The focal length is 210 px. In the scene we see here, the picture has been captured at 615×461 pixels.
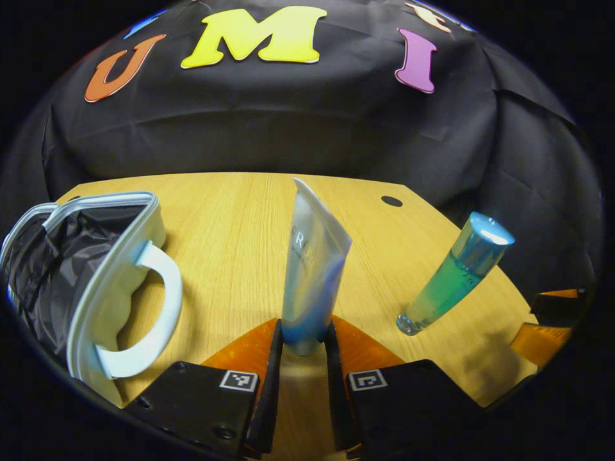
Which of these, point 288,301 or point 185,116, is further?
point 185,116

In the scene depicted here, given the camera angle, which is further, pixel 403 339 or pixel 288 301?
pixel 403 339

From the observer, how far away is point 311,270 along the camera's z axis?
90mm

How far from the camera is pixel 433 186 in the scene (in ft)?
1.941

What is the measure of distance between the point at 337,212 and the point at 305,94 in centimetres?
33.6

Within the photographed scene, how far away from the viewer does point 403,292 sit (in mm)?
204

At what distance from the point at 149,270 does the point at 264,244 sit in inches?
5.89

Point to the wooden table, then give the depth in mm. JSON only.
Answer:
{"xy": [232, 230], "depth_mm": 266}

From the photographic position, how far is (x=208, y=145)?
422 millimetres

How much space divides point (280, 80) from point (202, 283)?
48.8 cm

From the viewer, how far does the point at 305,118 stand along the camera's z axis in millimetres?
422

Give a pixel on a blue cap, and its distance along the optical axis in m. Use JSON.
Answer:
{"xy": [482, 241], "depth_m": 0.085}

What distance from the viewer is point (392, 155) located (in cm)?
51.3

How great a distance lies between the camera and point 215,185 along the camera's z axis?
15.56 inches

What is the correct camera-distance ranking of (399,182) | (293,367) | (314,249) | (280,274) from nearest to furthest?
(314,249) → (293,367) → (280,274) → (399,182)

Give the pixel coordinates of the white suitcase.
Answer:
(91,275)

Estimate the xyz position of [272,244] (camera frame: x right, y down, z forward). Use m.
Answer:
(-0.044, 0.020, 0.252)

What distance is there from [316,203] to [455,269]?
0.346ft

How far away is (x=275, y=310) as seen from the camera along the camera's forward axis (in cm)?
17.0

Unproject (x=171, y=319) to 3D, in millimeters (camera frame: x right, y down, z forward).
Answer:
(-94, 69, 104)
